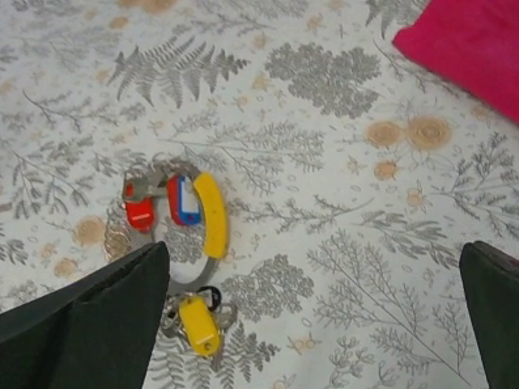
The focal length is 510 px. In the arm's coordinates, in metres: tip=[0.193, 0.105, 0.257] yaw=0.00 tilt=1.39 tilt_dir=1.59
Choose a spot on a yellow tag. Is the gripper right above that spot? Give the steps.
Yellow tag: pixel (201, 332)
Going straight down, the gripper lands at: (369, 386)
Offset right in the picture ≈ -0.127 m
Offset up in the picture ≈ 0.041 m
Picture right, in the arm's axes = (cos(yaw), sin(yaw)) = (cos(0.00), sin(0.00)) = (1.000, 0.000)
Picture up, in the arm's axes = (-sin(yaw), cos(yaw)) = (0.000, 1.000)
Move = offset right × picture right + offset up × picture up = -0.127 × (1.000, 0.000) + 0.041 × (0.000, 1.000) = (-0.127, 0.041) m
Target = tip + move = (0.193, 0.105) + (-0.127, 0.041) = (0.066, 0.146) m
Length of the move = √((-0.127)² + 0.041²) = 0.133 m
Lined up (within 0.02 m)? 0.133 ≥ 0.02, so no
